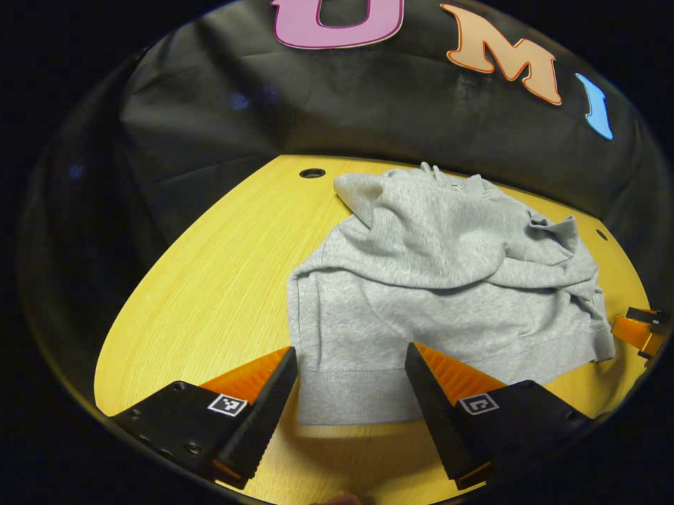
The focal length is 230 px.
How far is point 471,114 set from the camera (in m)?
0.350

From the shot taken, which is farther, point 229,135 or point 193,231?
point 229,135

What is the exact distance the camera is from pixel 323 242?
260 millimetres

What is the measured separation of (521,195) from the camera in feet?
1.355

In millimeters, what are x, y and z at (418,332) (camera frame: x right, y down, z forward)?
(69, 77, 170)

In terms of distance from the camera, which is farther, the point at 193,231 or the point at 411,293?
the point at 193,231

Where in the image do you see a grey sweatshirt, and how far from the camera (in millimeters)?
[443,294], 200 millimeters

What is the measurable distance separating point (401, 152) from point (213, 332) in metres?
0.546

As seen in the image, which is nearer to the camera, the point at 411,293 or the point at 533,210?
the point at 411,293

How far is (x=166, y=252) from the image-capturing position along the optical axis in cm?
26.3

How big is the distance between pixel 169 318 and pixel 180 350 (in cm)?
4.7

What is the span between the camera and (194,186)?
51.6cm

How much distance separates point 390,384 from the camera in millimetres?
140

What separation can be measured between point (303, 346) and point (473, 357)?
0.144 m

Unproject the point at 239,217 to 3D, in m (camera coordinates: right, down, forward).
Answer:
(-0.152, -0.062, 0.322)

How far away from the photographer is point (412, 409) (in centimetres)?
12.2

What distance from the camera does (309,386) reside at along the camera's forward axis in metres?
0.141

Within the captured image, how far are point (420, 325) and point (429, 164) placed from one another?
1.545 ft

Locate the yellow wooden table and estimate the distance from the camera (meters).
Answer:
(217, 280), 0.226 meters
